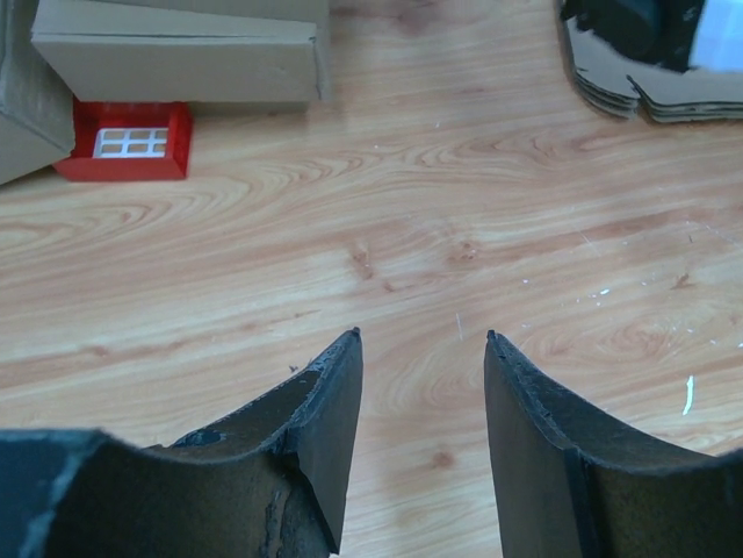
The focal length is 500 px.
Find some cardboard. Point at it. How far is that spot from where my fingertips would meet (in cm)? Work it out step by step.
Where the fingertips would meet: at (423, 342), depth ~ 14.9 cm
Cardboard: at (130, 52), depth ~ 33.9 cm
Ahead = object depth - fingertip depth = 33.9 - 14.9 = 19.0 cm
Right of the fingertips ~ -20.2 cm
Down from the fingertips ~ -17.5 cm
Straight-line distance = sqrt(ahead**2 + right**2 + down**2) = sqrt(19.0**2 + (-20.2)**2 + (-17.5)**2) = 32.8 cm
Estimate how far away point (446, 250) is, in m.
0.434
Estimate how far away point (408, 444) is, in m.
0.373
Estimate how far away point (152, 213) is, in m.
0.421
